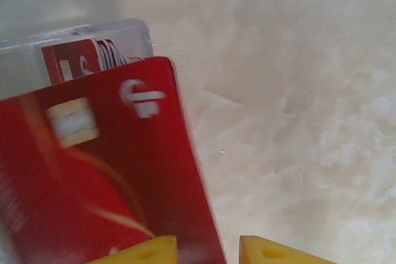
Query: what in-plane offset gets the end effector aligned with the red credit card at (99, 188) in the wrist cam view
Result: Left: 3.0 centimeters; up: 1.3 centimeters
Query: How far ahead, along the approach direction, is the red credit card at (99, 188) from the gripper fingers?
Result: 1.1 centimeters
